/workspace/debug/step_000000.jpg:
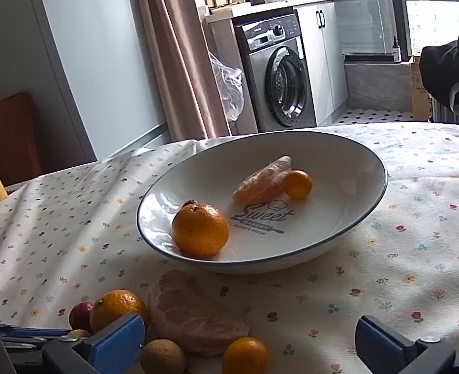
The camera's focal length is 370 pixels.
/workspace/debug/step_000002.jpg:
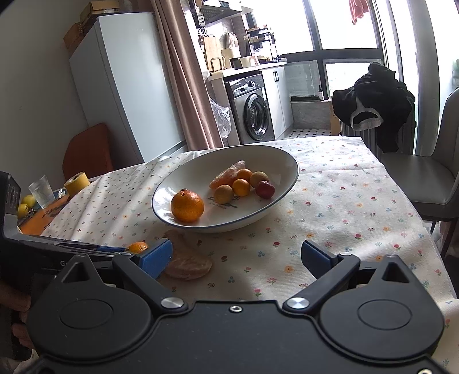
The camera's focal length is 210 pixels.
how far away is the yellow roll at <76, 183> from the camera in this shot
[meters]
0.488 m
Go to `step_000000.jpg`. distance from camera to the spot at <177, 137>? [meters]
1.286 m
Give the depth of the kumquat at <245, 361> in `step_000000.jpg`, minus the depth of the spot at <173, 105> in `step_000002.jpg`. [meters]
-0.969 m
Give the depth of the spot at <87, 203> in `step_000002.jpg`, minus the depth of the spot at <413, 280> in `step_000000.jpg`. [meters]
0.193 m
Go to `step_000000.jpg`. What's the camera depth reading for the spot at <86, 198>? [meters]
0.456 m
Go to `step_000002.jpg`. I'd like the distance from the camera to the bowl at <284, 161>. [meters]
0.300 m
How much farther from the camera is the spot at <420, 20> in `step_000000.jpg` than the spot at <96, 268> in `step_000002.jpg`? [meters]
2.128 m
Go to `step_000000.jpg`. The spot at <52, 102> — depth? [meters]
1.012 m
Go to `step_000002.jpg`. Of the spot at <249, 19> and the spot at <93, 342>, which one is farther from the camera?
the spot at <249, 19>
